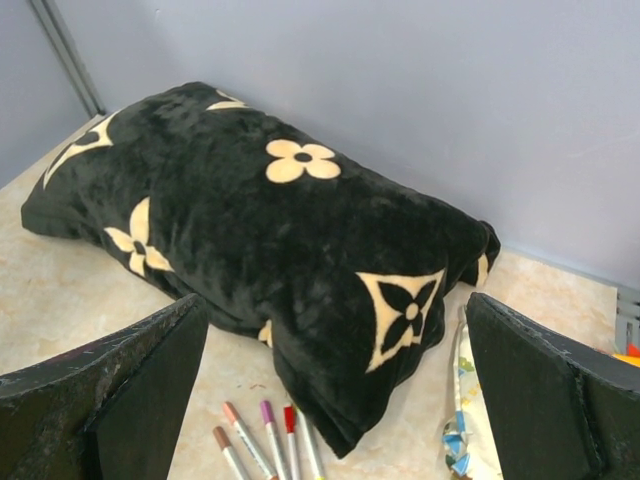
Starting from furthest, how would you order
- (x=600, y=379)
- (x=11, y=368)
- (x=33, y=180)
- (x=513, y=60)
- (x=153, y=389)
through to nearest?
(x=33, y=180) → (x=11, y=368) → (x=513, y=60) → (x=153, y=389) → (x=600, y=379)

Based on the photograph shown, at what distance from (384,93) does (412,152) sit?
0.368ft

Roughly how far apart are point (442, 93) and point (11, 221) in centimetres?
76.9

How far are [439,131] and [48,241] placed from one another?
0.683m

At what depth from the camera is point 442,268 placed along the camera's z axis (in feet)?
1.807

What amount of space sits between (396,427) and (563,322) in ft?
1.048

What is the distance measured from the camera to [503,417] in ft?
0.369

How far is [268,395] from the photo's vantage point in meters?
0.599

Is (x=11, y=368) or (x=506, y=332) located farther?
(x=11, y=368)

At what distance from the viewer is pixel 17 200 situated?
831 mm

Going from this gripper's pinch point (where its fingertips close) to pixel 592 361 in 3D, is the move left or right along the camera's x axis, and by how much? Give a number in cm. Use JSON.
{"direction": "right", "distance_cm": 5.0}

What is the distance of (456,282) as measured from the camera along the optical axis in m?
0.621

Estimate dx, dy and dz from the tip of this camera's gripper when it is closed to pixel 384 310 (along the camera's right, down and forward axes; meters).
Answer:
(0.068, 0.059, 0.340)

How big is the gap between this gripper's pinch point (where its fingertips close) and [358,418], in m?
0.381

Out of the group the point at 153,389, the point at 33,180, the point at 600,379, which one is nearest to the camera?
the point at 600,379

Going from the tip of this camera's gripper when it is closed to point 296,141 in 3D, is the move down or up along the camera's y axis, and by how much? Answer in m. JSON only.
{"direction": "up", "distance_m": 0.161}

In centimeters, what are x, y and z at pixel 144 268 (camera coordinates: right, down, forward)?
(-25.4, 4.1, 64.6)

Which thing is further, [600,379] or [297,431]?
[297,431]

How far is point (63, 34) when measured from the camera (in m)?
0.887

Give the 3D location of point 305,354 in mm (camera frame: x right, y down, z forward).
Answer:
(-15, 131, 495)

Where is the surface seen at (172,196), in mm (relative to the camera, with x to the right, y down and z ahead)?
(-192, -57, 581)

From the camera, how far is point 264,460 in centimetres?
54.6

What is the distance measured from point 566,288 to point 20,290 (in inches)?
34.90

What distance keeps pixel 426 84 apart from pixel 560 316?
1.375 ft

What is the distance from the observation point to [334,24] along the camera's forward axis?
2.047 ft

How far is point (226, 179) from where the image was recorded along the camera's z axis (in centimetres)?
57.1

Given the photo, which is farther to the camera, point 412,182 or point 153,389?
point 412,182
